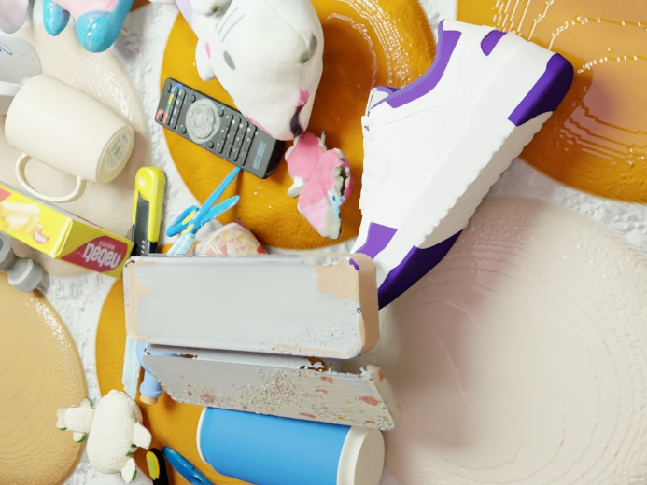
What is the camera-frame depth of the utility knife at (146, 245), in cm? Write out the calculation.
Edges: (149, 165), (134, 399)
Physical span across the view ≈ 23.0 cm
Apparent span = √((149 − 134)² + (399 − 165)²) = 234 px
Focal length ≈ 860 px
Distance = focal length × physical span / apparent span = 860 × 23.0 / 234 = 84.5 cm
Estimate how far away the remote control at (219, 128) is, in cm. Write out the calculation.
Edges: (160, 97), (279, 161)
Physical span across the view ≈ 12.2 cm
Apparent span = √((279 − 160)² + (161 − 97)²) = 135 px
Distance = focal length × physical span / apparent span = 860 × 12.2 / 135 = 77.7 cm
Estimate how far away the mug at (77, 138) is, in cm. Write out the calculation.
Edges: (11, 103), (118, 175)
Physical span across the view ≈ 12.5 cm
Apparent span = √((118 − 11)² + (175 − 103)²) = 129 px
Distance = focal length × physical span / apparent span = 860 × 12.5 / 129 = 83.3 cm
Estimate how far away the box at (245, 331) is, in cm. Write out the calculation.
Edges: (125, 331), (379, 330)
Physical span across the view ≈ 19.8 cm
Apparent span = √((379 − 125)² + (331 − 330)²) = 254 px
Distance = focal length × physical span / apparent span = 860 × 19.8 / 254 = 67.0 cm
